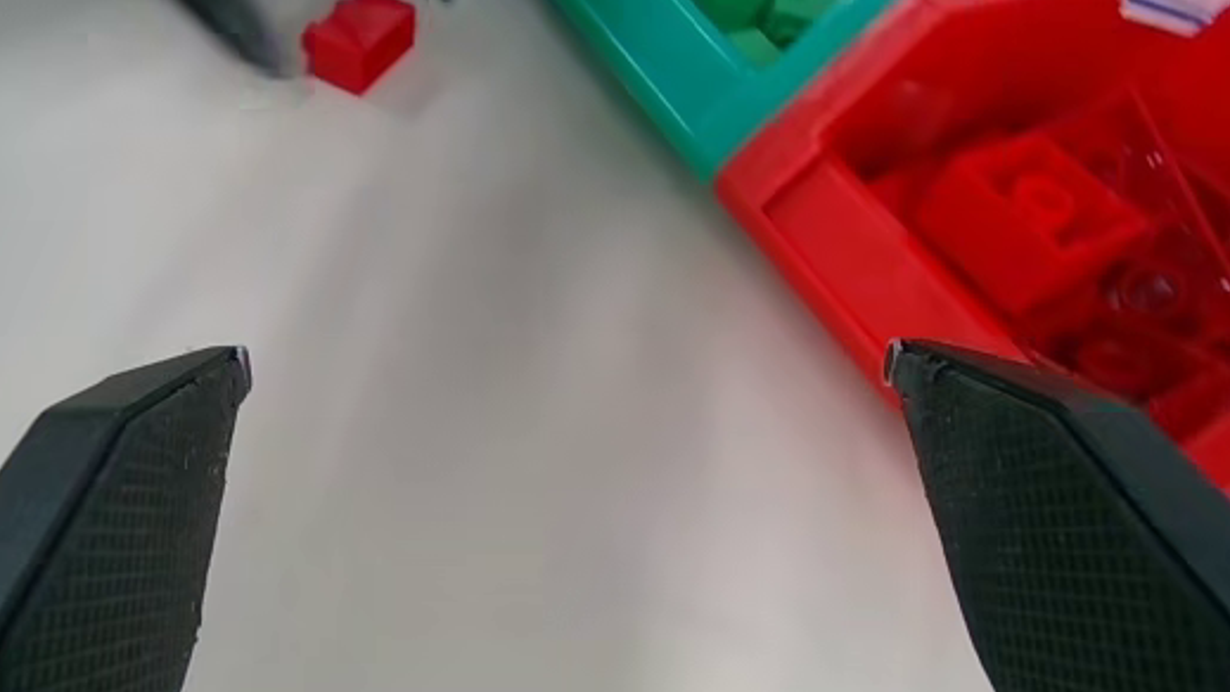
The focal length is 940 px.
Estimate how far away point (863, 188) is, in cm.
21.3
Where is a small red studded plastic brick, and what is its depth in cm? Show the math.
Position in the image: (361, 39)
Edges: (332, 11), (389, 68)
Apparent span = √((389 - 332)² + (68 - 11)²) = 81 px
Real span ≈ 2.3 cm
Distance from the camera = focal length × real span / apparent span = 940 × 2.3 / 81 = 26.7 cm
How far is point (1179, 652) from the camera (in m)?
0.060
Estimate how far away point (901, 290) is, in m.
0.205
